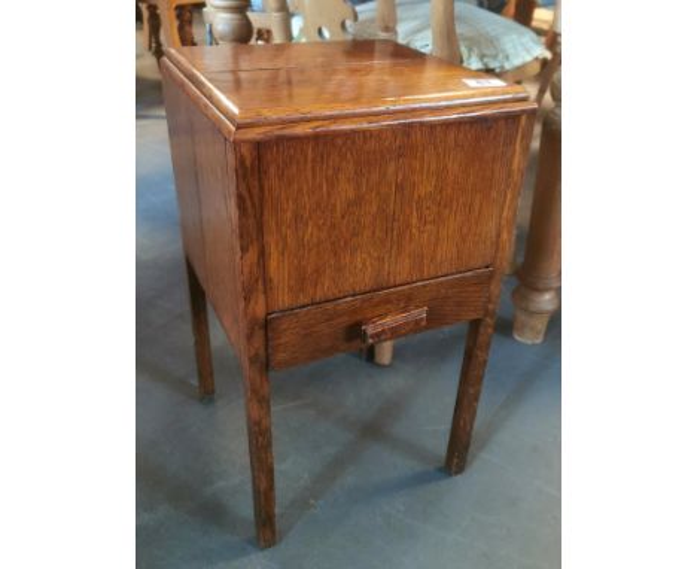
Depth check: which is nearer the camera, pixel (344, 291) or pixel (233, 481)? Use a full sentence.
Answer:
Comparing how far pixel (344, 291) and pixel (233, 481) are from the camera, the nearer is pixel (344, 291).
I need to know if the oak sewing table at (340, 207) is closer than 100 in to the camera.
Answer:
yes
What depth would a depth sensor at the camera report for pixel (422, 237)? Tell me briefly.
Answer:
The camera sees pixel (422, 237) at a depth of 46.8 in.
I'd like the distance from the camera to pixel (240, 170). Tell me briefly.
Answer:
Pixel (240, 170) lies at roughly 41.1 in from the camera.
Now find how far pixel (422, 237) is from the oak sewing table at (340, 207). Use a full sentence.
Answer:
The direct distance between the oak sewing table at (340, 207) and pixel (422, 237) works out to 5.1 in.
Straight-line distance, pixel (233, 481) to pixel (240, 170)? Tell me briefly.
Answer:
The estimated distance from pixel (240, 170) to pixel (233, 481) is 24.7 in.
